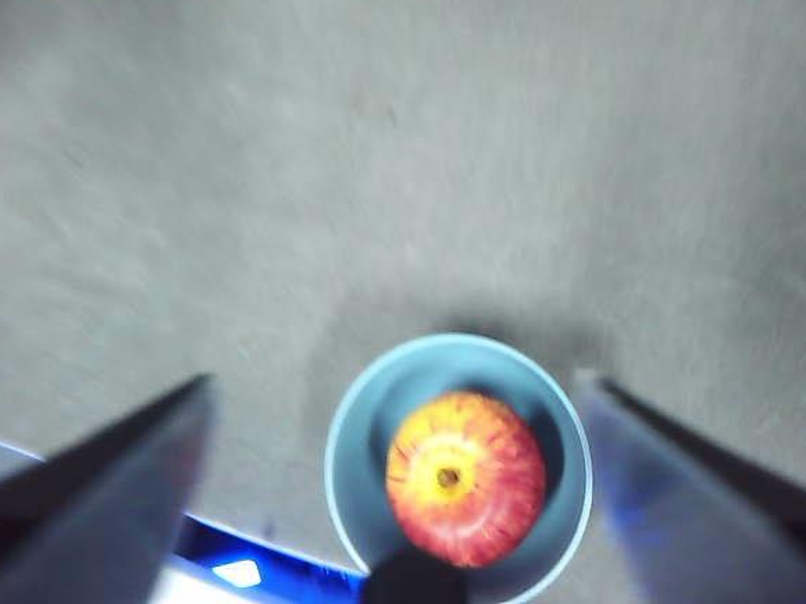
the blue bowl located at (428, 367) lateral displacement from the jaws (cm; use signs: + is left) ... -1.3
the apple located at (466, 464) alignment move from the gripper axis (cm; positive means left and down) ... -2.7, 10.7
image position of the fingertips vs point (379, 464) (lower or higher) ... higher
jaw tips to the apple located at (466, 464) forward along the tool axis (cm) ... 11.0
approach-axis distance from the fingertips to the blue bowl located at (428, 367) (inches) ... 6.6
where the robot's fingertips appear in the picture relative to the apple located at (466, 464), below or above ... above
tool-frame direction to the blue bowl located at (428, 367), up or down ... down
